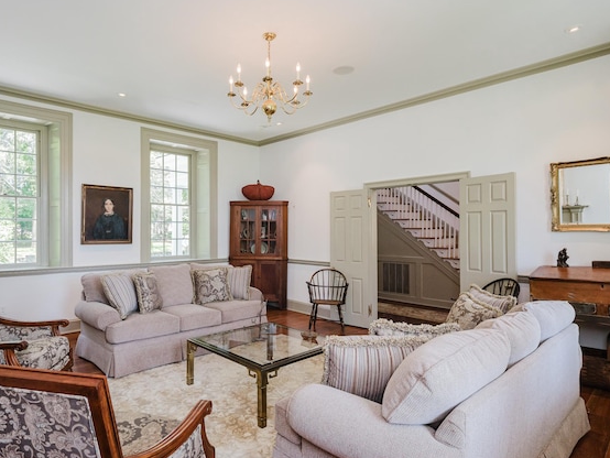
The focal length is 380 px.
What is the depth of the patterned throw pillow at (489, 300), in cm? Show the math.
Endpoints: (467, 290), (515, 305)
True span: about 37.6 cm
Span in pixels = sqrt((515 - 467)^2 + (305 - 290)^2) = 50 px
Depth = focal length * true span / span in pixels = 380 * 37.6 / 50 = 285.8 cm
